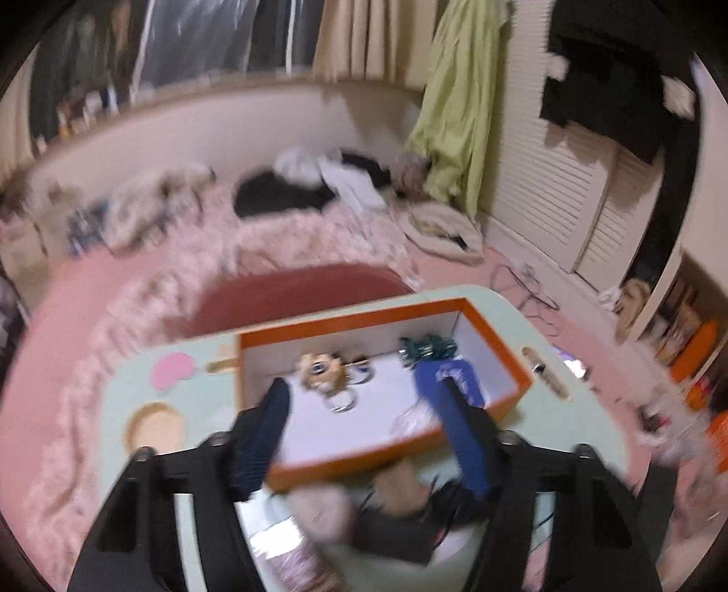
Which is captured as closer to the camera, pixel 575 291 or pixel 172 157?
pixel 575 291

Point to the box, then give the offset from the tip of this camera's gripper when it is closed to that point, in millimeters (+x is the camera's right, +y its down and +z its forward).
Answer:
(378, 387), offset (15, 43, 140)

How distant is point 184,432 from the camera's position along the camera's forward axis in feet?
0.674

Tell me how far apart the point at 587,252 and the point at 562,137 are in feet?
1.237

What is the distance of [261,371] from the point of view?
0.259m

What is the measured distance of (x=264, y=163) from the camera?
3.519 ft

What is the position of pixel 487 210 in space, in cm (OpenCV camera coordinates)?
(50.1, -39.6, 99.6)

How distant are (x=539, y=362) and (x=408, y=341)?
7.28 inches

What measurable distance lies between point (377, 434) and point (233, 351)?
0.179 meters

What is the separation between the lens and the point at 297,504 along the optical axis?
16.2 cm

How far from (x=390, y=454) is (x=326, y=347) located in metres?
0.118

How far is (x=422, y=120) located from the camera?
0.897m

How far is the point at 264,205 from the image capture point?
91.7 cm

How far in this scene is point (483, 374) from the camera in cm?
26.6

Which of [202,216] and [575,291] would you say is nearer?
[575,291]

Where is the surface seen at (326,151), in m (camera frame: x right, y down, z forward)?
(-0.172, -0.733, 1.146)

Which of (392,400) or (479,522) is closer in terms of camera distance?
(479,522)

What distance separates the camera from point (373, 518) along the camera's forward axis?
158 mm
